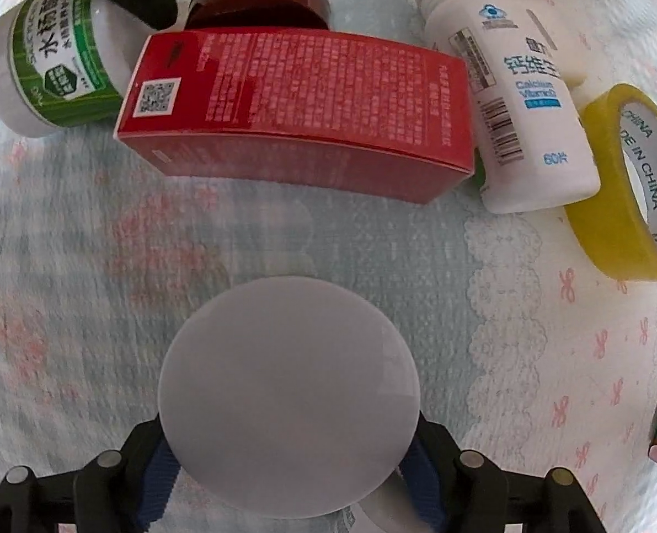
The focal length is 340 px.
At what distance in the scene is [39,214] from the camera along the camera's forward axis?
10.5cm

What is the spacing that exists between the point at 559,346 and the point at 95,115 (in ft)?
0.692

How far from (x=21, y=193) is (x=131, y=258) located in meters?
0.074

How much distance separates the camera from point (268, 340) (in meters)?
0.077

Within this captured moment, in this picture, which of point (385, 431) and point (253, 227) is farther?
point (253, 227)

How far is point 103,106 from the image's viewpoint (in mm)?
93

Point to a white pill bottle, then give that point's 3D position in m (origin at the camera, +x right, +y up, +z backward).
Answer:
(524, 106), at (0.062, 0.051, -0.084)

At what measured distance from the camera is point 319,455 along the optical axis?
0.076 metres

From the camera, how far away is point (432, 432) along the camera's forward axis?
0.085 meters

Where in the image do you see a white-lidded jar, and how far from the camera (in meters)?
[290, 398], 0.076 meters

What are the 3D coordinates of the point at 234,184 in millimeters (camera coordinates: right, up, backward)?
(-32, 29, -113)

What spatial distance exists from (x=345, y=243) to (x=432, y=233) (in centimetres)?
3.2

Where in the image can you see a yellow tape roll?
(635, 183)

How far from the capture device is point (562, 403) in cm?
12.0

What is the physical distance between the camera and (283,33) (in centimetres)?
8.0

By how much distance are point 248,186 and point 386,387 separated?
0.259 feet

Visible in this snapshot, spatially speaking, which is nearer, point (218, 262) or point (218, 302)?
point (218, 302)

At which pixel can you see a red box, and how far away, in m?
(304, 111), 0.080 m

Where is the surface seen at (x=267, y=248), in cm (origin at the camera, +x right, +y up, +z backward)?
(-2.0, 0.6, -11.3)

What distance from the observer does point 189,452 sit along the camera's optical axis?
0.238 feet
